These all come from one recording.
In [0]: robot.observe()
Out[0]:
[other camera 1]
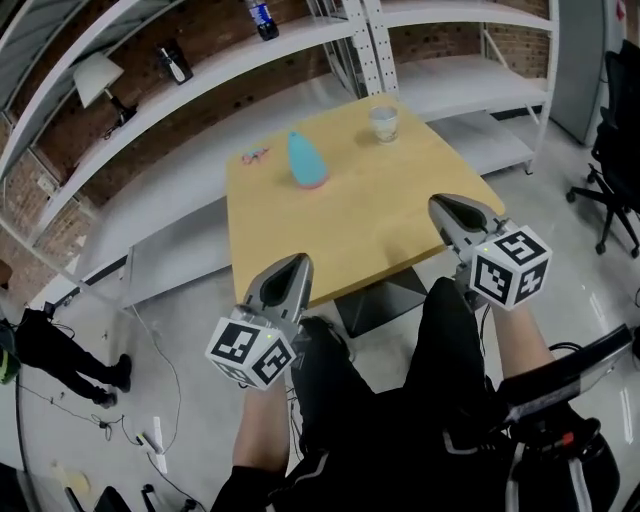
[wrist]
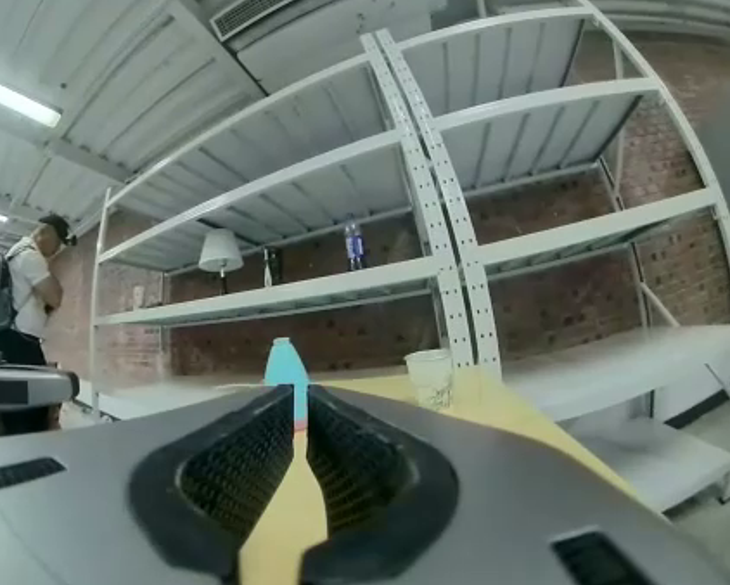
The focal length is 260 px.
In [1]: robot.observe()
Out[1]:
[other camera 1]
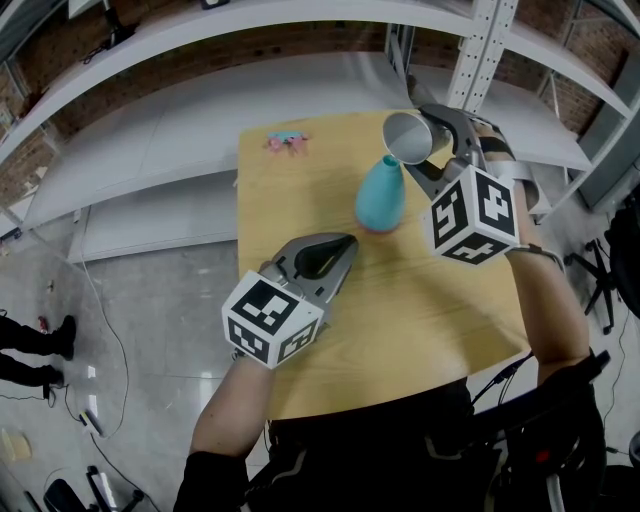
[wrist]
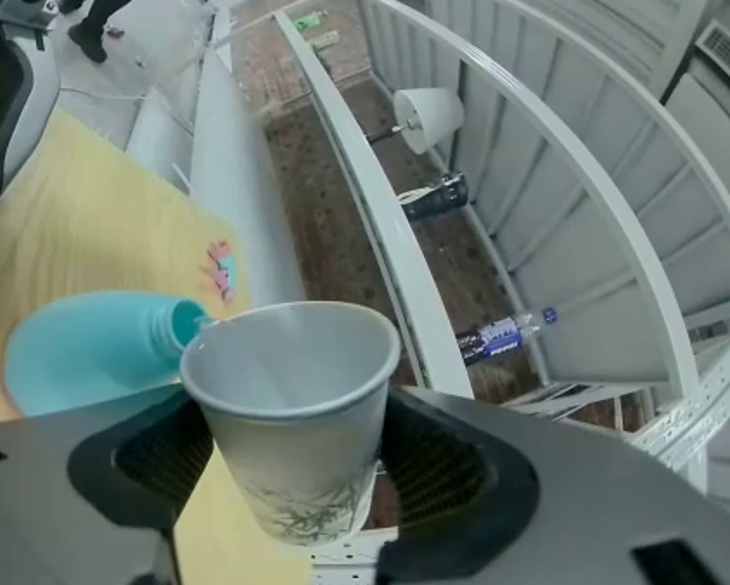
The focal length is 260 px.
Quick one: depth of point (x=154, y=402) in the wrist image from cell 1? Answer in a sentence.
From the lens, point (x=154, y=402) in the wrist image from cell 1 is about 63 millimeters away.
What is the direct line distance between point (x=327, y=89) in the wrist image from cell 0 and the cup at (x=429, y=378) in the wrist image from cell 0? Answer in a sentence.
From point (x=327, y=89) in the wrist image from cell 0 to the cup at (x=429, y=378) in the wrist image from cell 0 it is 1131 millimeters.
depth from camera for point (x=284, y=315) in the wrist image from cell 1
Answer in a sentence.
Point (x=284, y=315) in the wrist image from cell 1 sits 100 millimeters from the camera.
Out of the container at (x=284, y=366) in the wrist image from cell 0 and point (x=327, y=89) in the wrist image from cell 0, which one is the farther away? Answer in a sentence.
Of the container at (x=284, y=366) in the wrist image from cell 0 and point (x=327, y=89) in the wrist image from cell 0, the one sitting further away is point (x=327, y=89) in the wrist image from cell 0.
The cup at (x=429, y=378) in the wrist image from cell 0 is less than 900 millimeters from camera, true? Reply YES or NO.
YES
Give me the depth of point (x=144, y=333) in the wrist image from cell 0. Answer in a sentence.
The photo places point (x=144, y=333) in the wrist image from cell 0 at a depth of 1763 millimeters.
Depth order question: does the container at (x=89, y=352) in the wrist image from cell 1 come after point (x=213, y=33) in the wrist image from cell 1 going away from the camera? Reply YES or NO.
NO
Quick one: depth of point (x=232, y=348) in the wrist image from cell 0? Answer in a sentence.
Measured from the camera, point (x=232, y=348) in the wrist image from cell 0 is 1562 millimeters away.
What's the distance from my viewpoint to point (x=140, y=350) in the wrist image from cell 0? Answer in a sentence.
Seen from the camera, point (x=140, y=350) in the wrist image from cell 0 lies at a depth of 1754 millimeters.
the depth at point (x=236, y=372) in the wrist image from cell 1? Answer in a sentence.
The camera is separated from point (x=236, y=372) in the wrist image from cell 1 by 91 millimeters.
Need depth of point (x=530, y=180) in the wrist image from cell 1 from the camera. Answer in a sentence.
The distance from the camera to point (x=530, y=180) in the wrist image from cell 1 is 660 millimeters.
